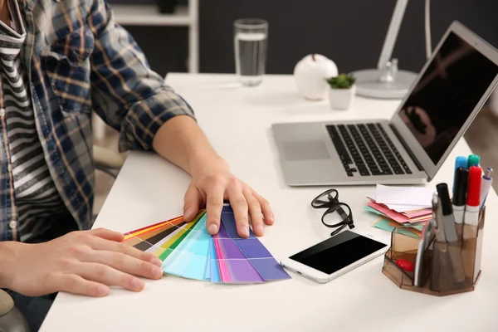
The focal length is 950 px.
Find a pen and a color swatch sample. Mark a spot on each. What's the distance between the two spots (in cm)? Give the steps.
Pen: at (451, 232), depth ≈ 116.4 cm
Color swatch sample: at (207, 250), depth ≈ 127.1 cm
Difference across the image ≈ 30.6 cm
Depth difference = 127.1 - 116.4 = 10.7 cm
Straight-line distance = √(difference across the image² + depth difference²) = √(30.6² + 10.7²) = 32.4 cm
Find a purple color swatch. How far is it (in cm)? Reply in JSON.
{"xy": [246, 254], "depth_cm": 126.3}
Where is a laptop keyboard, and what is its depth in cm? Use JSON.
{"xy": [367, 150], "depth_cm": 159.7}
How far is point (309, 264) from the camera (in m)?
1.24
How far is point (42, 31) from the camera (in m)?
1.58
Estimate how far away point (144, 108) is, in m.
1.66
